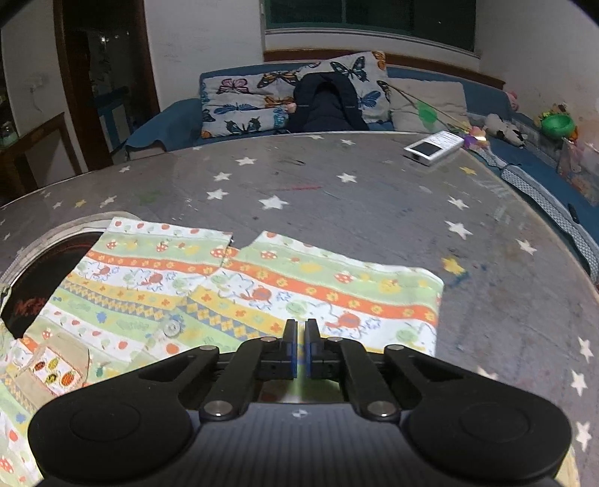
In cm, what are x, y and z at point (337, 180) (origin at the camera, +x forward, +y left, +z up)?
(31.5, -4.1, 9.3)

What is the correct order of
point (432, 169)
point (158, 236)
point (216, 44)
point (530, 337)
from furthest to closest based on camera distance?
point (216, 44), point (432, 169), point (158, 236), point (530, 337)

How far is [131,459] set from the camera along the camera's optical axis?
0.034 metres

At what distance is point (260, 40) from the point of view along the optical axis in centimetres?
138.7

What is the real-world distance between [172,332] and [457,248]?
0.798 ft

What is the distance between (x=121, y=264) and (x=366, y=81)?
5.445ft

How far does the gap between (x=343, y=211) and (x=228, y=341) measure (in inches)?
6.64

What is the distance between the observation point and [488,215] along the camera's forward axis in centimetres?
26.5

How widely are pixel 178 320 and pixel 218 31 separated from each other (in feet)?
6.415

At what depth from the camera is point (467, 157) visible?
385 millimetres

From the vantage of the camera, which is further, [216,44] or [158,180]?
[216,44]

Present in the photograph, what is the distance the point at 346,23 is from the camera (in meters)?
1.747

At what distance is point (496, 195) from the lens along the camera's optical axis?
29.9cm

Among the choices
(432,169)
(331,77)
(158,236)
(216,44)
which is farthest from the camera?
(216,44)

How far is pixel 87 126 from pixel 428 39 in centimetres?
308.4

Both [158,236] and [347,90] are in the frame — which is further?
[347,90]

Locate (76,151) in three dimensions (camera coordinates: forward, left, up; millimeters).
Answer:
(1690, 1956, 942)

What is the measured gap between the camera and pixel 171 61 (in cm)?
139.2

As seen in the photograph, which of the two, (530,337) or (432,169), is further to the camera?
(432,169)

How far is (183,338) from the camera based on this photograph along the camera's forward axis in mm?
162

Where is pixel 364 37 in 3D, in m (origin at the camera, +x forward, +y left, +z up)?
(1.676, -0.503, 1.797)

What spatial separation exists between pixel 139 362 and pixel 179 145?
1287 mm

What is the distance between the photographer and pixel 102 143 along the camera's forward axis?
1889 mm
